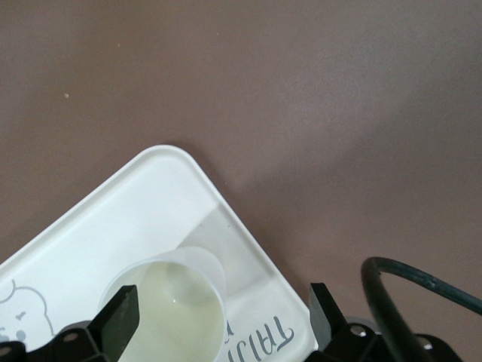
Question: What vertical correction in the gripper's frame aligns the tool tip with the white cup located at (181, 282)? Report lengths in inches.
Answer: Down by 1.4 inches.

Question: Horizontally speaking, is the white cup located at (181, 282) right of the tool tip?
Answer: Nope.

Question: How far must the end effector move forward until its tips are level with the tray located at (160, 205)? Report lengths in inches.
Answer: 3.6 inches.

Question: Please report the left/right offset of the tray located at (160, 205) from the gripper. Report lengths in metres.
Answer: Left by 0.060 metres.

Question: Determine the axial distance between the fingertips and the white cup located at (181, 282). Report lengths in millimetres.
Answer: 79 millimetres.

